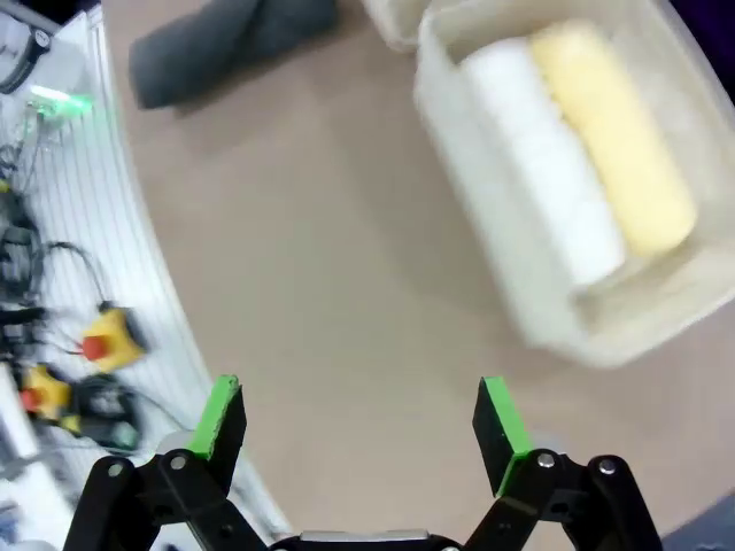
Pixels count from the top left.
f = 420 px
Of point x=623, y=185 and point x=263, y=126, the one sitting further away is point x=263, y=126.
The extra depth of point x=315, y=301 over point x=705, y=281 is 5.5 inches.
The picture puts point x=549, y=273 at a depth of 9.6 inches.
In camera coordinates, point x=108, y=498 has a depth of 2.9 inches.
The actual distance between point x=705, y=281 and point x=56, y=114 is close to 36.4 inches.
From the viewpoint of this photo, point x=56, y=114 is 21.6 inches away.
